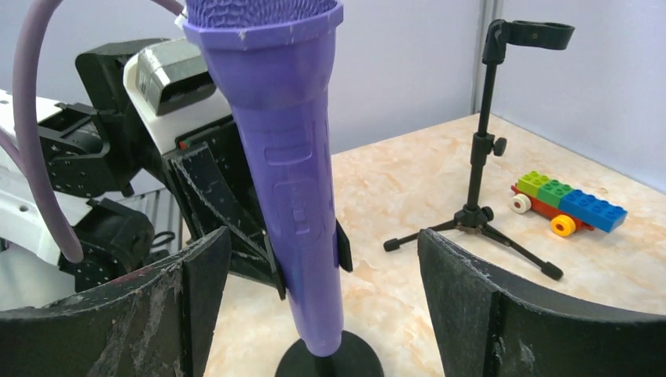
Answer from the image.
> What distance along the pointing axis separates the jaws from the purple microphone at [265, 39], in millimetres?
11 millimetres
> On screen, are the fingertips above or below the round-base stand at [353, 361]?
Above
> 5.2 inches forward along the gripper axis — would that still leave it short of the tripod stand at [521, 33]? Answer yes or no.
Yes
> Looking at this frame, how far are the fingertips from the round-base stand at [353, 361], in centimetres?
24 centimetres
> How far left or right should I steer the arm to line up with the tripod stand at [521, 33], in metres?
Right 0.19 metres
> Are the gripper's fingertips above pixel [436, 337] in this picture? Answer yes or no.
Yes
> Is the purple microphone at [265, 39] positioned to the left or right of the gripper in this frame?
Left
